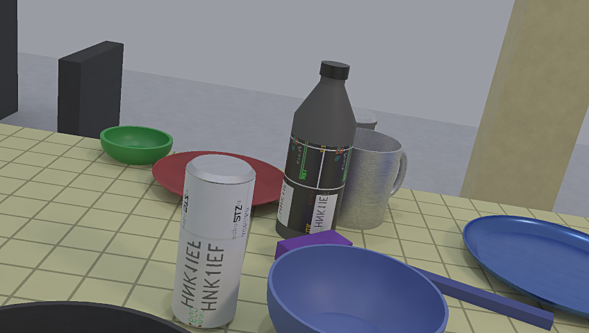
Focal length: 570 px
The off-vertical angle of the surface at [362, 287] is 32 deg.
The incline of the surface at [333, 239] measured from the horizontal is 0 deg.
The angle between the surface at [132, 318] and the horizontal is 90 deg.
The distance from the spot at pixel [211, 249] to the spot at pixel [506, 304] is 302 mm.
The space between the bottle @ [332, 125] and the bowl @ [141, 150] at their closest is 196 mm.
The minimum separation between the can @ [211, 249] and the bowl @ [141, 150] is 286 mm.
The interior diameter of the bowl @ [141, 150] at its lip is 86 mm.
